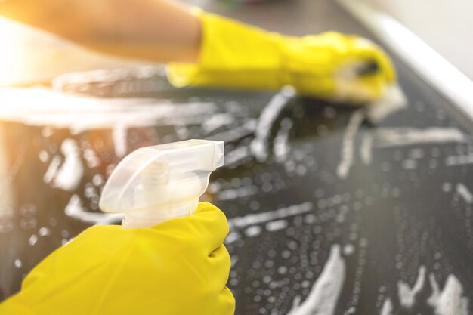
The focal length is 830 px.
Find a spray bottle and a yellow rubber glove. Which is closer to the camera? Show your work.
Spray bottle: at (161, 182), depth ≈ 57.7 cm
Yellow rubber glove: at (285, 63), depth ≈ 92.5 cm
Depths: 57.7 < 92.5
Closer: spray bottle
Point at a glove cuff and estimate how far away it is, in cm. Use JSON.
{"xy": [232, 57], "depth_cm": 91.8}
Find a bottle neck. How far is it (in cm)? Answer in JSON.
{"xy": [159, 214], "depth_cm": 59.1}
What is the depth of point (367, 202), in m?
0.767
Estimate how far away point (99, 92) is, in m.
0.947
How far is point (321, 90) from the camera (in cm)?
91.4
